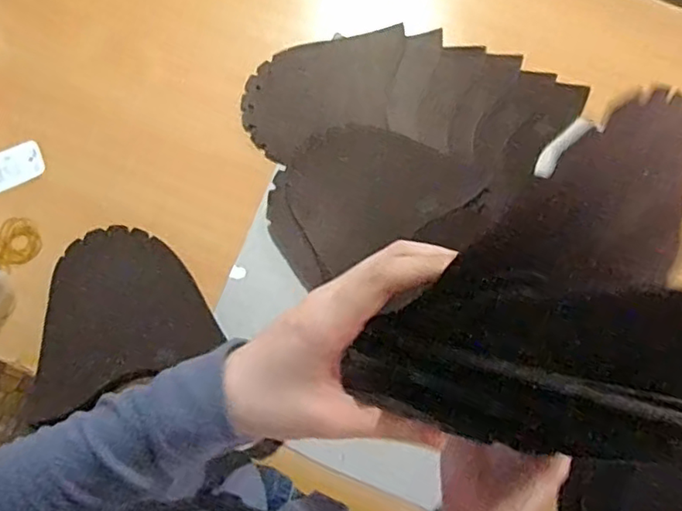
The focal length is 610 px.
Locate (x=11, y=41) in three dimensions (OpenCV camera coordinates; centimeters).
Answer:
(-43.5, -28.5, 77.2)

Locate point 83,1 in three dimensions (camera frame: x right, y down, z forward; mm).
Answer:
(-348, -345, 788)

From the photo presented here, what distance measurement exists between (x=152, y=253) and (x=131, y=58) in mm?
278

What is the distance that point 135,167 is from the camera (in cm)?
80.2

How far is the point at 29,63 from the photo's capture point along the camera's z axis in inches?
30.53

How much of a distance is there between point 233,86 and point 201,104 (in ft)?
0.180

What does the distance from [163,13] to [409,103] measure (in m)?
0.373

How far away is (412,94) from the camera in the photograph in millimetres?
788

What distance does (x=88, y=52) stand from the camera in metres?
0.787

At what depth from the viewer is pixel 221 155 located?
0.834 m

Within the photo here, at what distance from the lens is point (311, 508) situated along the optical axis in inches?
20.24

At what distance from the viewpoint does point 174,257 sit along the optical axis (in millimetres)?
758

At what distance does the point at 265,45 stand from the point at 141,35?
0.585 ft

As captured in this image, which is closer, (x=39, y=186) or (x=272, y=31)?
(x=39, y=186)

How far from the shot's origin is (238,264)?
30.11 inches

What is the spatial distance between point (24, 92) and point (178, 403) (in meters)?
0.632

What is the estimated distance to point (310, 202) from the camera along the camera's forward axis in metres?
0.771

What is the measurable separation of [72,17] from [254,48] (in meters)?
0.250

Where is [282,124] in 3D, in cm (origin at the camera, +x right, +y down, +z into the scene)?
(-7.9, -17.7, 79.3)
